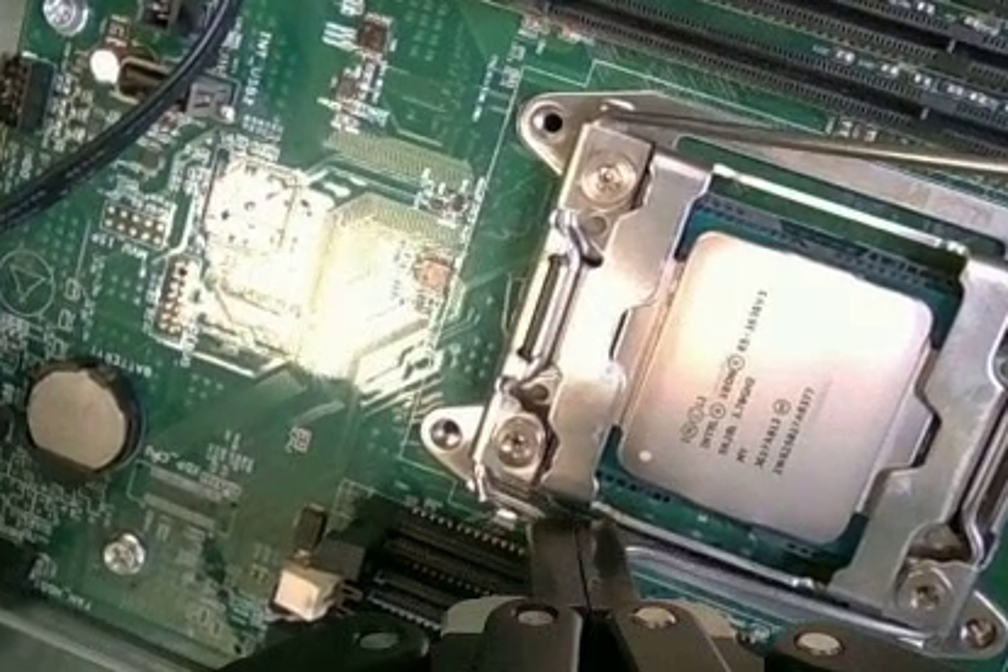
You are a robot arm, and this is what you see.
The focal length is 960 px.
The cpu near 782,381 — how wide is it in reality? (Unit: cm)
3.9 centimetres
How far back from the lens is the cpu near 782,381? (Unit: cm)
14.8 centimetres
